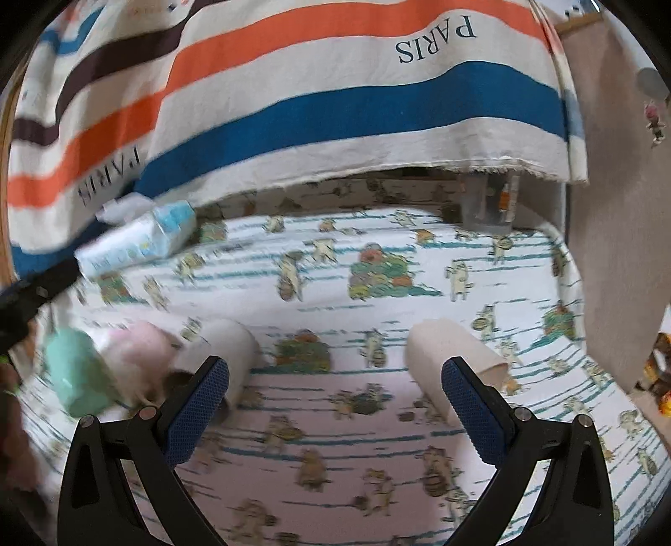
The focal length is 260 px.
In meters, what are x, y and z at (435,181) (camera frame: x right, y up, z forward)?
(0.177, 0.181, 0.408)

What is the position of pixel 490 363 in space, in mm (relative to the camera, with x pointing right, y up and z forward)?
(133, -69, 187)

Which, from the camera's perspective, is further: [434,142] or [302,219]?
[302,219]

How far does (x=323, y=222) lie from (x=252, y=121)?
0.570ft

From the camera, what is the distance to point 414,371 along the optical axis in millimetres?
269

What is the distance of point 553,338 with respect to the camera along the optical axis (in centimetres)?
27.7

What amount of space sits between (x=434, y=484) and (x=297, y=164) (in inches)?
14.07

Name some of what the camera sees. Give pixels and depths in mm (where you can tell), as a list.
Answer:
- white mug (222, 351): 237 mm
- beige cup (455, 351)

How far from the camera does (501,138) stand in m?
0.18

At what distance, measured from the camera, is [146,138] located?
27.7 centimetres

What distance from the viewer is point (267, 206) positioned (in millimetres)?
409

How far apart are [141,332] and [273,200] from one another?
0.29 metres

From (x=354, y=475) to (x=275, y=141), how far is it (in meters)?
0.36

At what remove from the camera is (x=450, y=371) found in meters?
0.10

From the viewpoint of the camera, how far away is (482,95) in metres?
0.17

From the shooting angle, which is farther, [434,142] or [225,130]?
[225,130]

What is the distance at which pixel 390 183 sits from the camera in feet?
1.34

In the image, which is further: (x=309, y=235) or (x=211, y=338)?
(x=309, y=235)
